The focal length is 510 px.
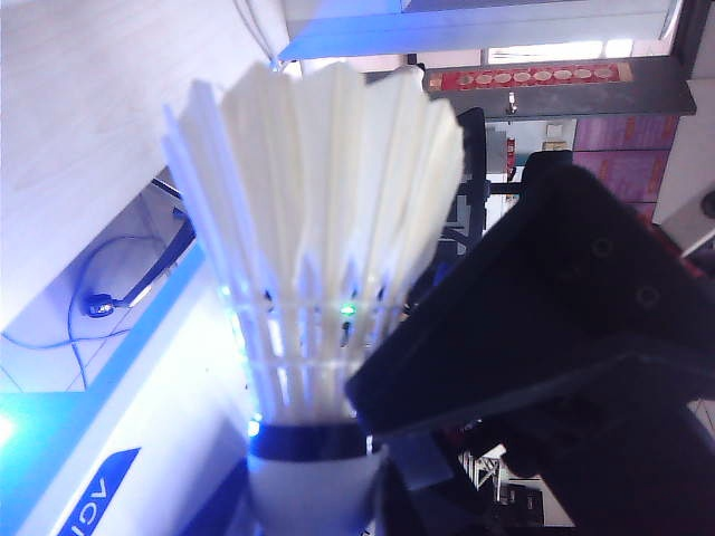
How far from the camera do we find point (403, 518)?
0.256 feet

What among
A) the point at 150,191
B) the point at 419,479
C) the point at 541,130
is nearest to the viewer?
the point at 419,479

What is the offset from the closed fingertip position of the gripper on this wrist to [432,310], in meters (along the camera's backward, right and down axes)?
(-0.005, 0.022, -0.030)

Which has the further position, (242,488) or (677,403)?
(677,403)

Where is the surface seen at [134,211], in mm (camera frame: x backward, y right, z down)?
(-1286, -587, -146)

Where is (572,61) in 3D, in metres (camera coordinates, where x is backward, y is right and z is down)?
(-2.354, 0.949, -0.959)

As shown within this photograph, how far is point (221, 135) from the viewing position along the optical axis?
8.5 centimetres

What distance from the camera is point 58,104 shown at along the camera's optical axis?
1.019ft

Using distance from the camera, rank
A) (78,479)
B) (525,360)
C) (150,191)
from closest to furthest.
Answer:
(525,360), (78,479), (150,191)

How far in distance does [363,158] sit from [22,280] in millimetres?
285

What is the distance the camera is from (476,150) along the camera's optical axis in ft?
4.444

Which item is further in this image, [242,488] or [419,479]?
[419,479]

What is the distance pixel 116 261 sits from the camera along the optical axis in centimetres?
123.5

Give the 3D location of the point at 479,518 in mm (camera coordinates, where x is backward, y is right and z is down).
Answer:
(-157, 35, 77)

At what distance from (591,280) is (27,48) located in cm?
32.2

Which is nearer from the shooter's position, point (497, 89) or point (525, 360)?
point (525, 360)

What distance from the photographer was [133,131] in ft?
1.242

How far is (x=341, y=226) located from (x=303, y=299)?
1.5 cm

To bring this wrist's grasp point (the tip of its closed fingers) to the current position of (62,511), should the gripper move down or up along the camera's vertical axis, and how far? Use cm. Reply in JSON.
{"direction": "down", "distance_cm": 9.7}

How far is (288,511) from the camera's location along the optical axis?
0.091 meters

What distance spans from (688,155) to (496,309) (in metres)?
2.703

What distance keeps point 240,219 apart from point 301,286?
16mm

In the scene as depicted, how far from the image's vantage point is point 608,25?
20.86 inches

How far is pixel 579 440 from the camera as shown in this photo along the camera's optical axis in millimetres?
150

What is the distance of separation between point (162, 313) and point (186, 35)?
0.784 ft

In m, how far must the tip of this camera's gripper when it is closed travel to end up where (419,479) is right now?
0.065

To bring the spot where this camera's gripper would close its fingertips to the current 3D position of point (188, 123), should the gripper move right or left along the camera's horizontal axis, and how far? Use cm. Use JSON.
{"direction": "left", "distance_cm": 2.1}
